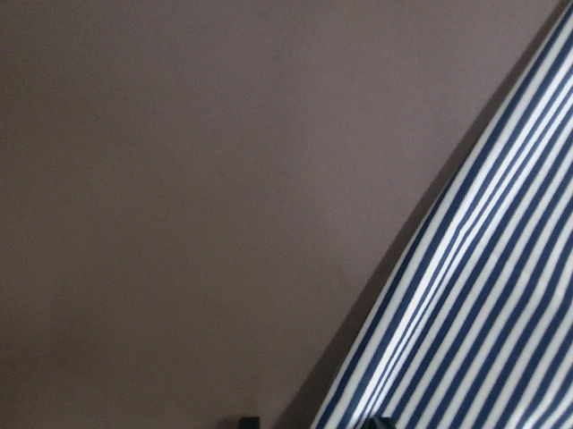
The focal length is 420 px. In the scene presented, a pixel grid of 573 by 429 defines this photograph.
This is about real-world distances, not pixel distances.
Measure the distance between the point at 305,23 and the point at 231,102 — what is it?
0.142 ft

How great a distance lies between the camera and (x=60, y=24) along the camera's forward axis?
0.547ft

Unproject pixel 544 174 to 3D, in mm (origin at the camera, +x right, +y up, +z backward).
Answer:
(101, 17, -163)

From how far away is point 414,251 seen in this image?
157 millimetres

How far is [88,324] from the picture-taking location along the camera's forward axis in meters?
0.156

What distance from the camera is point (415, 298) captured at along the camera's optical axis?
156mm

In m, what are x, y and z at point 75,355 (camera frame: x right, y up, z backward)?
(-0.079, -0.052, -0.155)

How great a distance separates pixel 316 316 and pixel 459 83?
106 mm

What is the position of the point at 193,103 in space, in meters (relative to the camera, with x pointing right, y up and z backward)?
(-0.036, 0.045, -0.163)

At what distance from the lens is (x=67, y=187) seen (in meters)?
0.161

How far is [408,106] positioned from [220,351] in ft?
0.387

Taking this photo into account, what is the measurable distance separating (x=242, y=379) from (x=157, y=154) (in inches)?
3.60

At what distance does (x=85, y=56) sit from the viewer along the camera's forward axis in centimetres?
16.5

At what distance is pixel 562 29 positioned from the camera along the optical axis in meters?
0.164

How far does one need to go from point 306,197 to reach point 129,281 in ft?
0.244

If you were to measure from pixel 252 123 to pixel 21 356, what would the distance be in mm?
123

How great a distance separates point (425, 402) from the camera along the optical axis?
0.156m

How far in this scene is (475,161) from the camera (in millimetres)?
160
